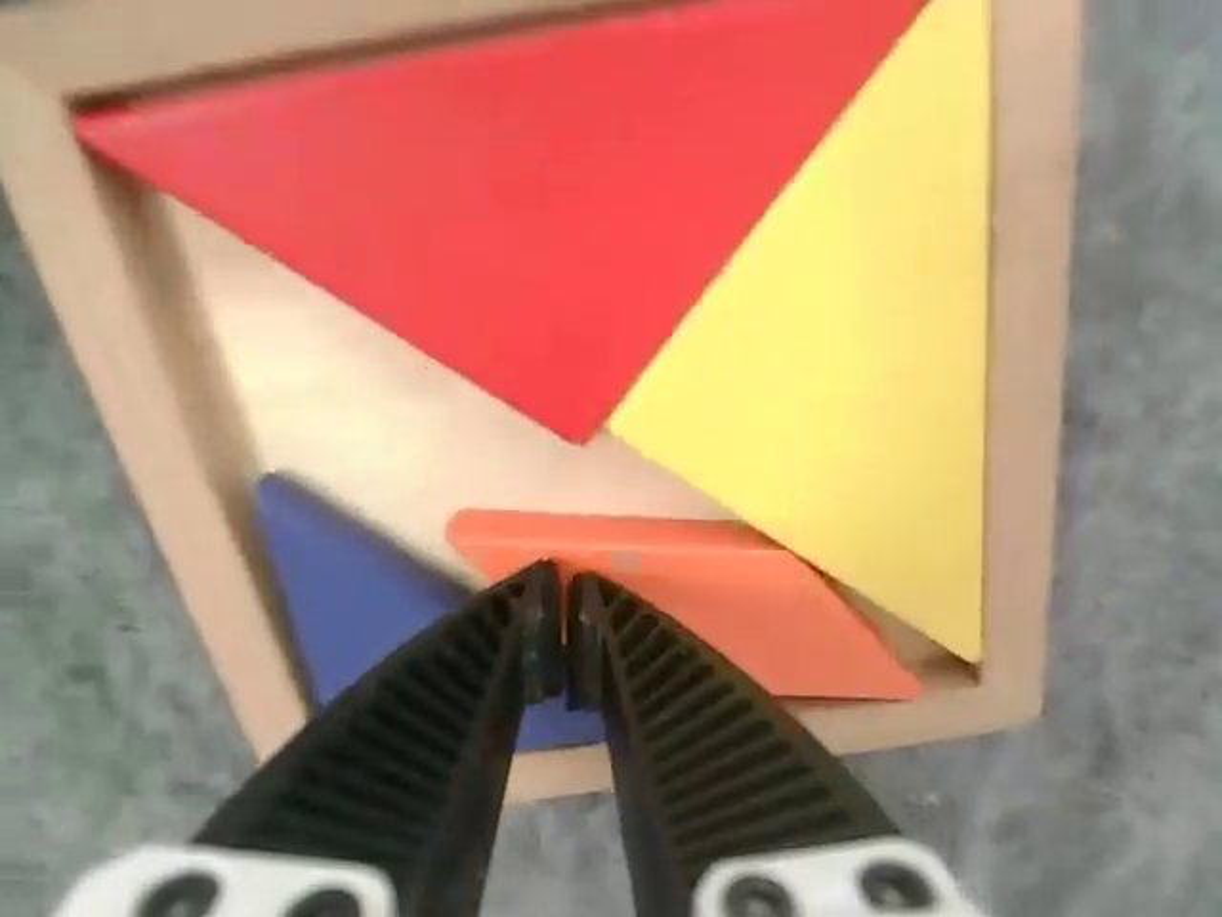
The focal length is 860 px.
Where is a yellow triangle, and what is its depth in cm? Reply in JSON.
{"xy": [841, 384], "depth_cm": 11.3}
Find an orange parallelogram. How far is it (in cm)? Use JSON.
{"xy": [743, 595], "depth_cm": 12.8}
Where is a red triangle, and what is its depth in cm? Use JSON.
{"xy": [516, 213], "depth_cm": 10.3}
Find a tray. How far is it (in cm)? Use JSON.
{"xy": [1032, 287], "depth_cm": 10.8}
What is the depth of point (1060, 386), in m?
0.114
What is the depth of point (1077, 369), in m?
0.125
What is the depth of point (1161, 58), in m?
0.109
